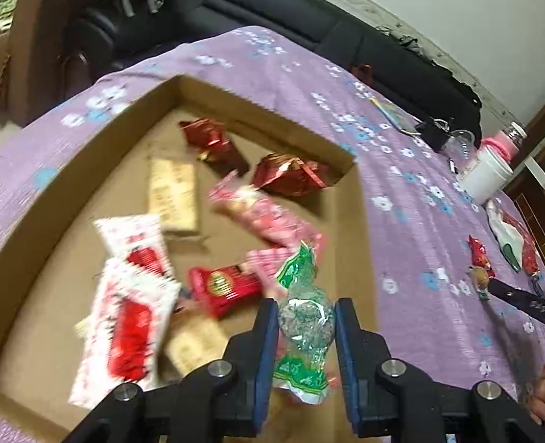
Tell me: the spot at (452, 379) or the open cardboard box at (54, 209), which is nearer the camera? Tell me briefly.
Answer: Should be the open cardboard box at (54, 209).
camera to the green-wrapped candy at (304, 332) distance pls
Tell me briefly.
Answer: Maybe 10.6 cm.
Estimate the distance from the camera to the spot at (518, 122). Tell me briefly.
Answer: 152.5 cm from the camera.
Depth-wise, which is further back, the spot at (350, 189) or the spot at (346, 41)? Answer in a sentence.
Answer: The spot at (346, 41) is further.
What distance separates the spot at (530, 360) from the camera? Answer in a sentence.
Answer: The spot at (530, 360) sits about 29.6 cm away.
